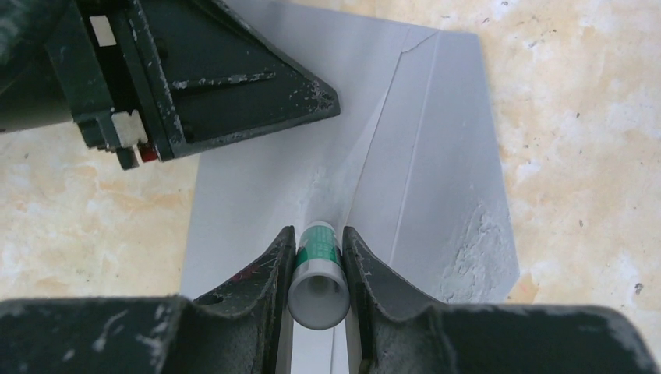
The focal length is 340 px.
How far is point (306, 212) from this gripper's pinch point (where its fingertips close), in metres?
0.032

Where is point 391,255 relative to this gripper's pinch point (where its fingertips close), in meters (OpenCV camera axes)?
(0.036, 0.014, 0.028)

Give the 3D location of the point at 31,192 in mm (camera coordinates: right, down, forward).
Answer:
(-171, 2, 190)

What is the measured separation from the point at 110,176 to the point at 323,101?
0.127 m

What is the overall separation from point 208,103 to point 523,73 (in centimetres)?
15.0

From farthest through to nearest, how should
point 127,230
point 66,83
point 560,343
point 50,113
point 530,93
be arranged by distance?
1. point 127,230
2. point 530,93
3. point 50,113
4. point 66,83
5. point 560,343

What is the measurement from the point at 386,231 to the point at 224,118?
9.6 centimetres

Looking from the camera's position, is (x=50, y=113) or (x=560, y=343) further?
(x=50, y=113)

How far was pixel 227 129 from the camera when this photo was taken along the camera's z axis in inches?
5.32

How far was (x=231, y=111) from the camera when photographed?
136 mm

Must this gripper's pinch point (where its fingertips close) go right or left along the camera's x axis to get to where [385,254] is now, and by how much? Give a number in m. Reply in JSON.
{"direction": "right", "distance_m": 0.033}

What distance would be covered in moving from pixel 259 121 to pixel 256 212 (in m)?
0.056

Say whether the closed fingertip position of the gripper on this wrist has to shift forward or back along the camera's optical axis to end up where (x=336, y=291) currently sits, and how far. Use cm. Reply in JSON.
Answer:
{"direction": "back", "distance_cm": 3.6}

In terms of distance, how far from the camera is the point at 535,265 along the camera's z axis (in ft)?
0.568

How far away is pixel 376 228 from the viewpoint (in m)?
0.176

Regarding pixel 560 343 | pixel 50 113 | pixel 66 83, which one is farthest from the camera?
pixel 50 113

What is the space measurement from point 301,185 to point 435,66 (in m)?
0.091

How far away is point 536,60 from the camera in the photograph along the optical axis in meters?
0.166

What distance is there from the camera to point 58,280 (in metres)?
0.193

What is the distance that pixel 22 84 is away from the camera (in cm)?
9.8

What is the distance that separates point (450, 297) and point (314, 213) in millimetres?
84

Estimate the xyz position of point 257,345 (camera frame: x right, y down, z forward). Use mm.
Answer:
(-13, 28, 61)

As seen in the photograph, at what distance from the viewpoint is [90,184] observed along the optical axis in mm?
187

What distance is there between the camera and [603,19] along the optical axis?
16.2cm

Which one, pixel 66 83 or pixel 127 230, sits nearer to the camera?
pixel 66 83

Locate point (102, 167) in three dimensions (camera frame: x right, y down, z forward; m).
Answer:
(-0.127, -0.012, 0.186)

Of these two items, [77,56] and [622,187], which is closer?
[77,56]
